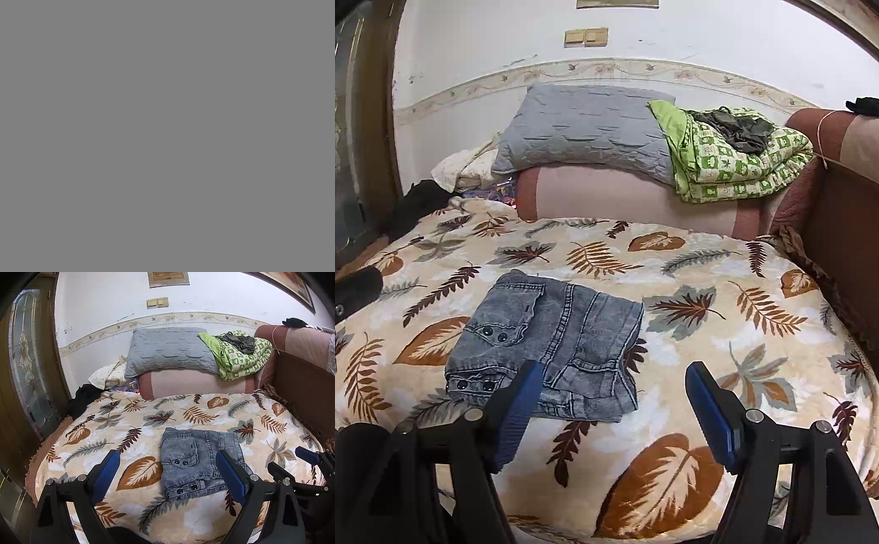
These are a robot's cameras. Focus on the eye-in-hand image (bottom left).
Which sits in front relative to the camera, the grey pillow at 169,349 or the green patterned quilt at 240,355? When the grey pillow at 169,349 and the green patterned quilt at 240,355 are compared by distance to the camera, the closer is the green patterned quilt.
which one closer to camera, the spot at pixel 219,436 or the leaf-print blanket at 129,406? Checking the spot at pixel 219,436 against the leaf-print blanket at 129,406, the one with less depth is the spot at pixel 219,436.
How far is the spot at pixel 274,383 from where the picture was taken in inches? The camera's distance to the spot at pixel 274,383 comes out to 27.2 inches.
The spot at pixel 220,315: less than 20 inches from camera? Nope.
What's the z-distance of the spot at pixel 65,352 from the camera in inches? The range from the camera to the spot at pixel 65,352 is 36.4 inches.
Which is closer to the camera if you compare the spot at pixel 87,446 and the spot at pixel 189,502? In this photo, of the spot at pixel 87,446 and the spot at pixel 189,502, the one closer to the camera is the spot at pixel 189,502.
